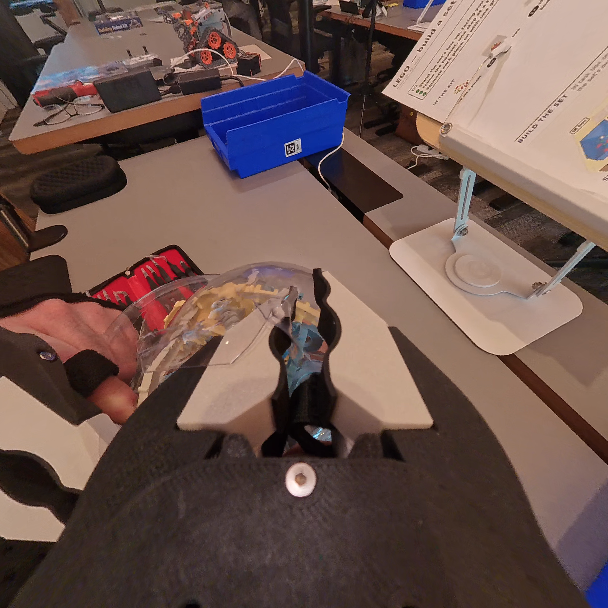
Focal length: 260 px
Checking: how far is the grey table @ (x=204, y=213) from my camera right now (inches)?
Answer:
20.5 in
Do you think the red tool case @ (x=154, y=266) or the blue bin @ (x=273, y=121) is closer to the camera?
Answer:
The red tool case
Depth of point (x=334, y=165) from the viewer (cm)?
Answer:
58.4 cm
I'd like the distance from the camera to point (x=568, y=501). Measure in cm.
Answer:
23.3 cm
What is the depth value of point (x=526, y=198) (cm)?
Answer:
24.2 cm
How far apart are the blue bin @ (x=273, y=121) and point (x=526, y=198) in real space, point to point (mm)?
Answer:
468 mm
